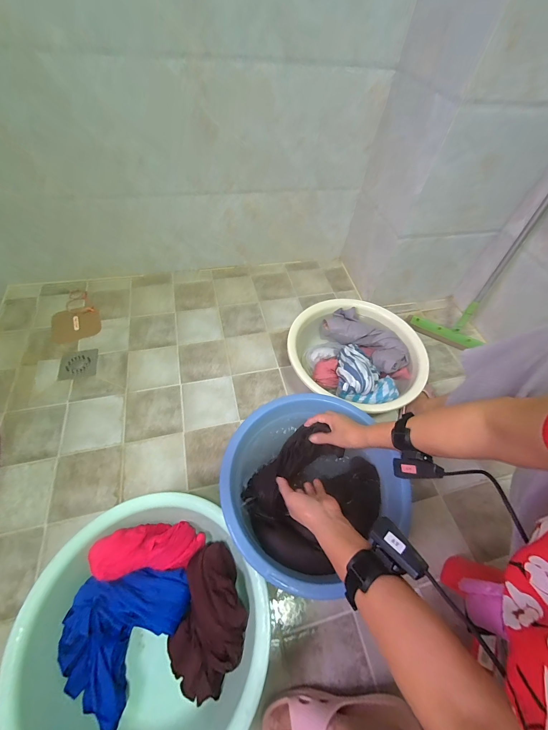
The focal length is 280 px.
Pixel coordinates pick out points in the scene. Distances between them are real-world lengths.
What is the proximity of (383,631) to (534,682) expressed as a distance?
0.129 m

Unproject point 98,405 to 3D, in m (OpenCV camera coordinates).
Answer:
(-0.489, 0.112, 0.789)

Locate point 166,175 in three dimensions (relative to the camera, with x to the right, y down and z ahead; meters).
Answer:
(-0.319, -0.564, 0.842)

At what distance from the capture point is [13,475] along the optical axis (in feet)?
2.202

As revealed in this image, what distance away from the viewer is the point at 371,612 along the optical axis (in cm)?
31.6

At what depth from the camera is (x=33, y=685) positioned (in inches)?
16.82

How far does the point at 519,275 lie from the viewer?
847 mm

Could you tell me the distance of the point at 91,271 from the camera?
106.3cm

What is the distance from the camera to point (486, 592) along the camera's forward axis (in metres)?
0.344

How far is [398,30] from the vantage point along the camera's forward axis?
26.21 inches

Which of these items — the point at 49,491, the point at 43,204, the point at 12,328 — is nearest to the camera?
the point at 49,491

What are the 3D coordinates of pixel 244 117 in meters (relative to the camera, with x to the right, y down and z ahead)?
(-0.080, -0.673, 0.770)

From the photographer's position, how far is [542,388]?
16.56 inches

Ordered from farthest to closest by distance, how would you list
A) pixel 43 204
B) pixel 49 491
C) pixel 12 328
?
1. pixel 12 328
2. pixel 43 204
3. pixel 49 491

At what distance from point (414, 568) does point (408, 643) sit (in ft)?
0.241

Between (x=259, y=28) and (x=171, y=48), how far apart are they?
0.735 feet

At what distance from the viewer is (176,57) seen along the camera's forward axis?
667 millimetres

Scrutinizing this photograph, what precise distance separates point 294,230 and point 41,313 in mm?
965

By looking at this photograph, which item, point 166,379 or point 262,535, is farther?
point 166,379

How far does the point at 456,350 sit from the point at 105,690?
1185 millimetres

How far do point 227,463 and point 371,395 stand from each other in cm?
40.1

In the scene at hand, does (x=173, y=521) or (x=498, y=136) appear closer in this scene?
(x=173, y=521)

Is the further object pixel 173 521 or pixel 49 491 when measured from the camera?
pixel 49 491
